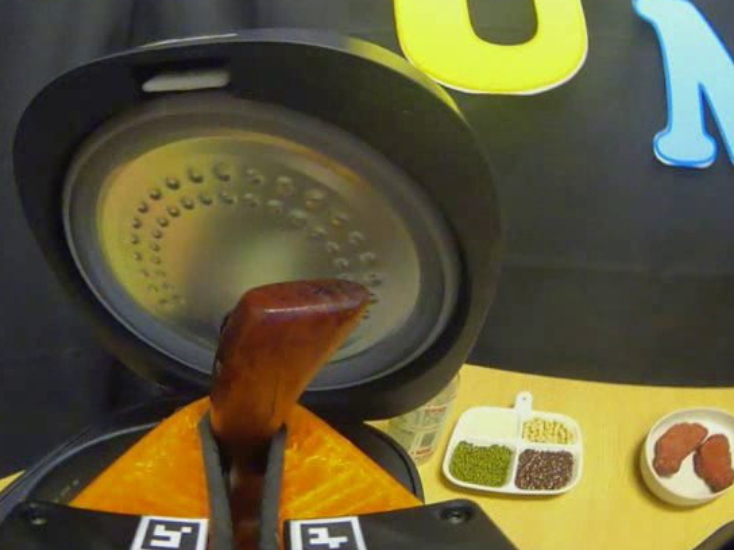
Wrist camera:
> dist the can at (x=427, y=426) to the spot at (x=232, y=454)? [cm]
35.3cm.
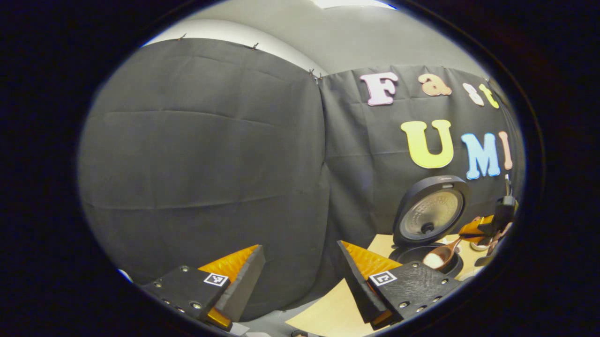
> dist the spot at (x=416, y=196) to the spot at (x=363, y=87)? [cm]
99.7cm.
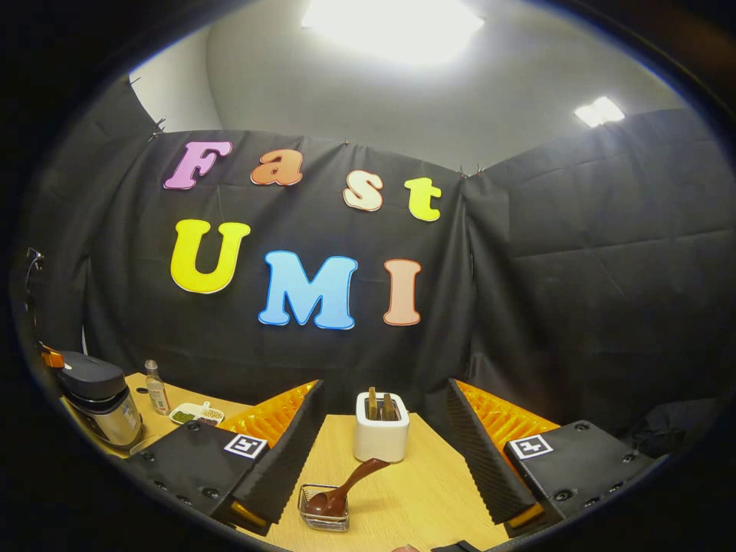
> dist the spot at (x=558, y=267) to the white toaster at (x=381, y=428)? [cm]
79.7cm.
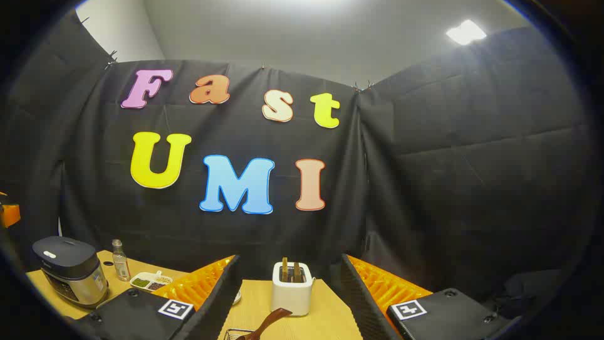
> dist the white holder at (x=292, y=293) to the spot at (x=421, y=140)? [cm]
90.1cm.
